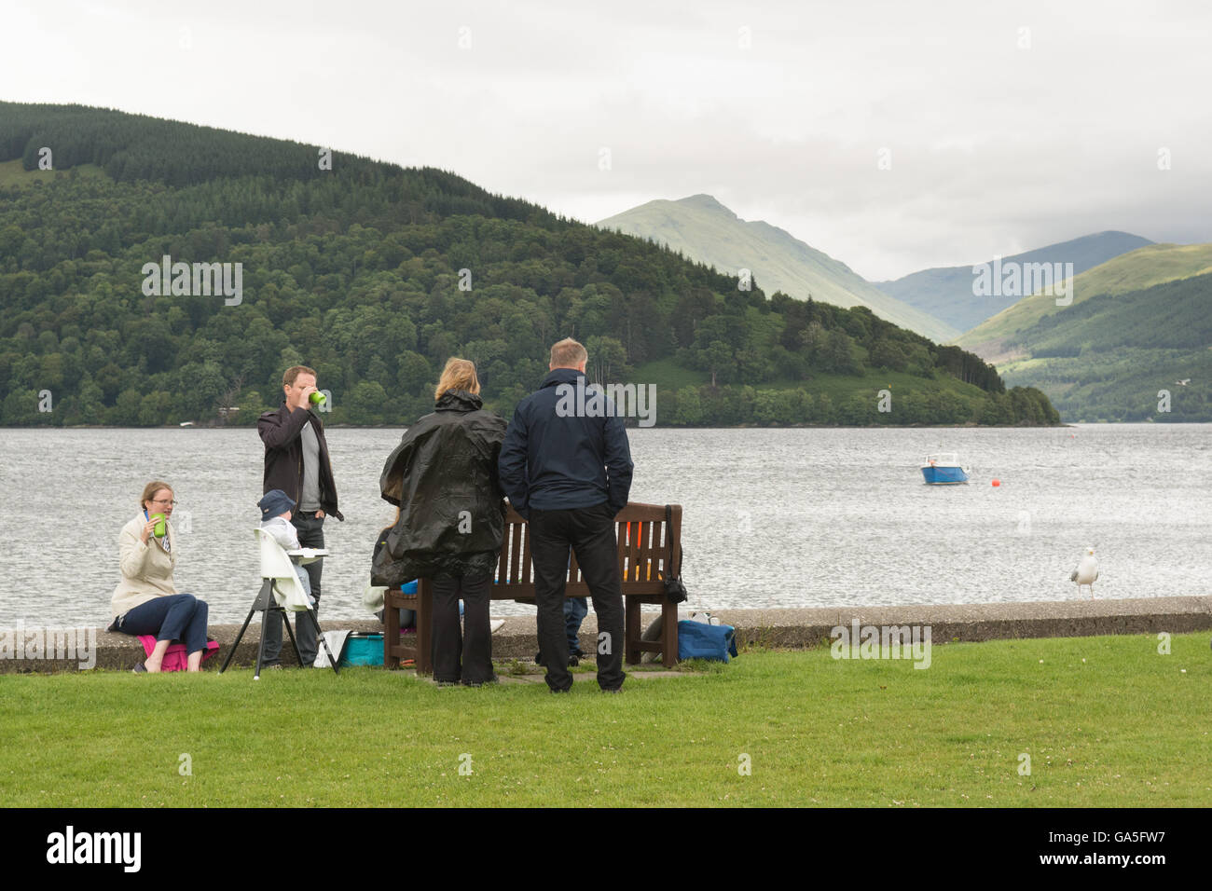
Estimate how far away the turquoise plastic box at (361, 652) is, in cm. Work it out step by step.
Edges: (339, 655), (383, 655)
True size ≈ 34.7 cm
Size in the image = 383 − 339 = 44 px
Focal length ≈ 1260 px
Depth = focal length × true size ÷ size in the image = 1260 × 34.7 ÷ 44 = 993.7 cm
